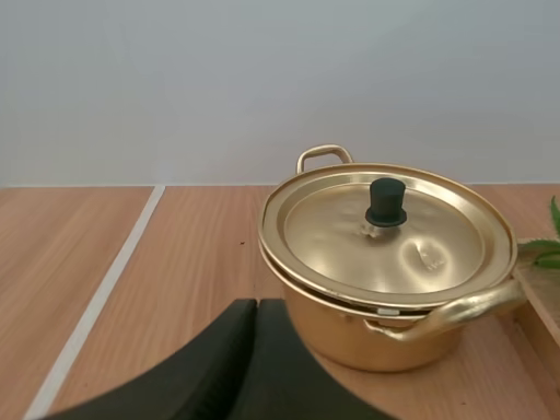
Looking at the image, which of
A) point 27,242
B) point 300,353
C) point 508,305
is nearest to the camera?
point 300,353

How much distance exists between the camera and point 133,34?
1.372ft

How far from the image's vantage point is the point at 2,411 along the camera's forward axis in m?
0.258

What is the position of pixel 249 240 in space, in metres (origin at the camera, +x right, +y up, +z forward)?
(-0.028, -0.028, 0.403)

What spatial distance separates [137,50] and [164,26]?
1.48 inches

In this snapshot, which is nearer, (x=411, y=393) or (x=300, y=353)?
(x=300, y=353)

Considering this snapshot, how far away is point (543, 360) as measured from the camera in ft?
0.875

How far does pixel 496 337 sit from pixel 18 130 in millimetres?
505

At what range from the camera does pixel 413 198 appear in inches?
12.36

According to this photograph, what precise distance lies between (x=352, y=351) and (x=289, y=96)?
0.919 ft

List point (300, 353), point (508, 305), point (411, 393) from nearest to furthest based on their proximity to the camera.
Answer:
point (300, 353), point (508, 305), point (411, 393)

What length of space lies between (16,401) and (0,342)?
0.060 metres

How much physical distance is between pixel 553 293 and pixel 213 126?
0.355m

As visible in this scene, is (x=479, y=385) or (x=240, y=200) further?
(x=240, y=200)

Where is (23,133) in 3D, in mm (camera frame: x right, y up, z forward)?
(-278, 83, 476)

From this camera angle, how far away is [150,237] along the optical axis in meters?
0.410

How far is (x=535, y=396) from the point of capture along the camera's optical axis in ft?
0.813

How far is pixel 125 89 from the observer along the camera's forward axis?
44.6cm

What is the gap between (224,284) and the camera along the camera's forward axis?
34.9 centimetres

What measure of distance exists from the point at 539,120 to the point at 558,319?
0.253 meters

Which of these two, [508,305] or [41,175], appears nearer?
[508,305]

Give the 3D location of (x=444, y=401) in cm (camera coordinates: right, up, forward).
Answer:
(9.9, -11.6, 24.8)

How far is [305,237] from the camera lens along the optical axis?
10.87 inches
